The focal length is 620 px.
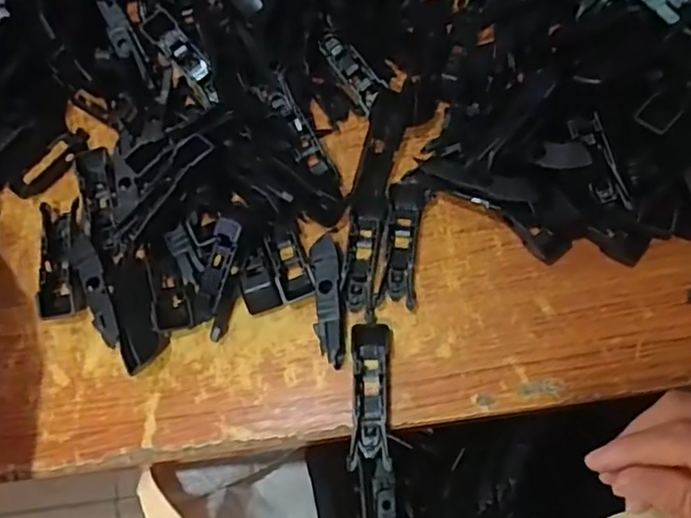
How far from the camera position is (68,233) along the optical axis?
34.1 cm

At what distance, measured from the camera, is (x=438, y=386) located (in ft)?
1.01

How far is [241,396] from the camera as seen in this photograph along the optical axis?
12.44 inches

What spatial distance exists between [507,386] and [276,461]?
0.552 ft

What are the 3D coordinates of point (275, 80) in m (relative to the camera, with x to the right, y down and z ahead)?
(-0.039, -0.101, 0.355)

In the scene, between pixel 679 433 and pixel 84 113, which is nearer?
pixel 679 433

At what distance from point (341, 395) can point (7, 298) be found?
0.19 metres

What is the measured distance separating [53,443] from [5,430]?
30 millimetres

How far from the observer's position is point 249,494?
404 millimetres

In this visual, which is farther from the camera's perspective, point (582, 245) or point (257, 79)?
point (257, 79)

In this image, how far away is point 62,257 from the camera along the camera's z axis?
33.6 centimetres

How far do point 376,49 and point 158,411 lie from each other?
230 millimetres

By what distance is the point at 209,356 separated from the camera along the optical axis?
325 mm

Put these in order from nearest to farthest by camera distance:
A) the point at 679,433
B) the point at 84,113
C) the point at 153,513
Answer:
the point at 679,433 → the point at 153,513 → the point at 84,113

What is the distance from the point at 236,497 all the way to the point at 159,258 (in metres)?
0.16

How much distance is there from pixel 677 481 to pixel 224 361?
0.21 meters

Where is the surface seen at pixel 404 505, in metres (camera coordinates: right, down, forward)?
(0.039, 0.162, 0.407)

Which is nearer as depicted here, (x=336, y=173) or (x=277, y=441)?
(x=277, y=441)

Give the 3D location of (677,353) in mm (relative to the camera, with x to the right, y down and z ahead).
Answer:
(164, 47, 299)

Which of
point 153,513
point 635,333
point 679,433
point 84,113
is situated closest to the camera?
point 679,433

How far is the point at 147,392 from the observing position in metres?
0.32

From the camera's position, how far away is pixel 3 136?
1.164 feet

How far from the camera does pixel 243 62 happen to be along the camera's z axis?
0.36 meters
